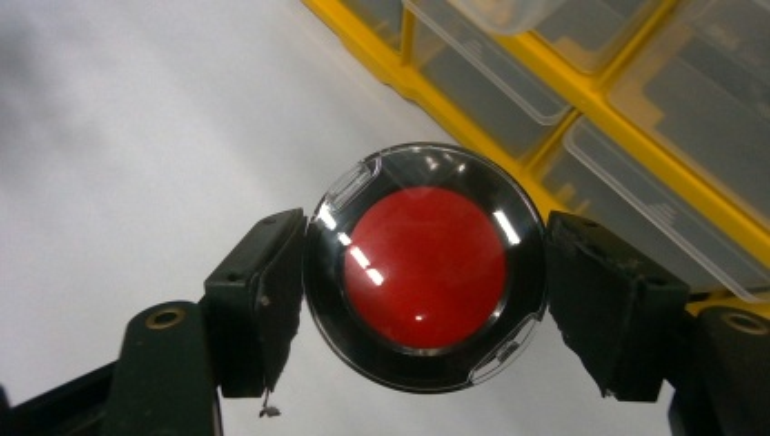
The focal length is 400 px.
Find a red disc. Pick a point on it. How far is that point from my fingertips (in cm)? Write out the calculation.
Where the fingertips would meet: at (415, 247), depth ≈ 11.2 cm
Red disc: at (425, 249), depth ≈ 8.7 cm
Forward = object depth - fingertip depth = 8.7 - 11.2 = -2.5 cm
Right of the fingertips ≈ 0.0 cm
Down from the fingertips ≈ -0.1 cm
Straight-line distance = √(forward² + right² + down²) = √((-2.5)² + 0.0² + (-0.1)²) = 2.5 cm
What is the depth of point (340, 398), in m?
0.251
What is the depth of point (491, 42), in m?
0.202
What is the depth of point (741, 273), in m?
0.173
